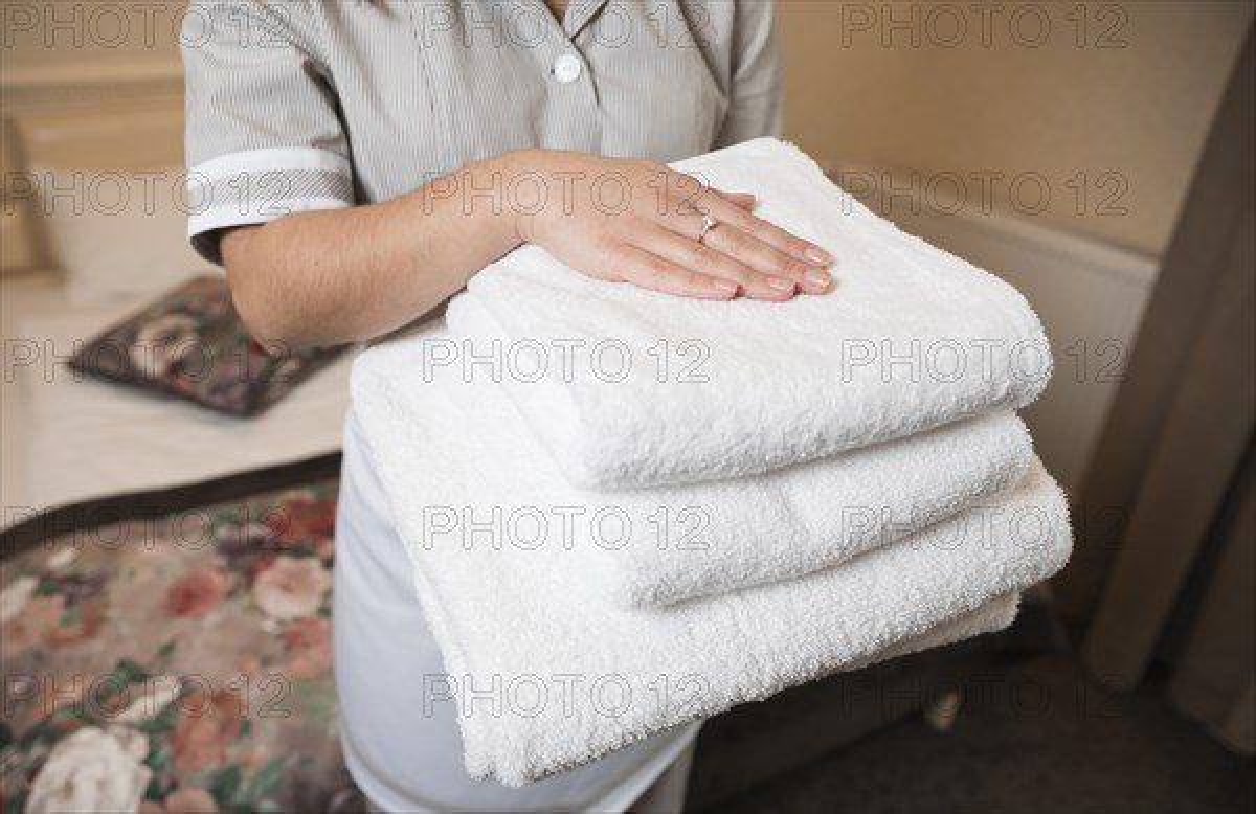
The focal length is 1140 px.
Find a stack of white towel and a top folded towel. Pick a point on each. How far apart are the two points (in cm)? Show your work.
Stack of white towel: pixel (710, 480), depth ≈ 52.7 cm
Top folded towel: pixel (754, 352), depth ≈ 53.1 cm
Difference in the image plane ≈ 6.3 cm
Depth difference = 53.1 − 52.7 = 0.4 cm
Total distance = √(difference in the image plane² + depth difference²) = √(6.3² + 0.4²) = 6.3 cm
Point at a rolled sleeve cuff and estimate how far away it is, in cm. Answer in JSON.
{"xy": [262, 191], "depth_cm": 66.6}
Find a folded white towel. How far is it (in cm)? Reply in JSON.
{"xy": [673, 653], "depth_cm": 54.1}
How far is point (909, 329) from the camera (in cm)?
55.3
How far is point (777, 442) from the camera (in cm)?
51.9
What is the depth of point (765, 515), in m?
0.538
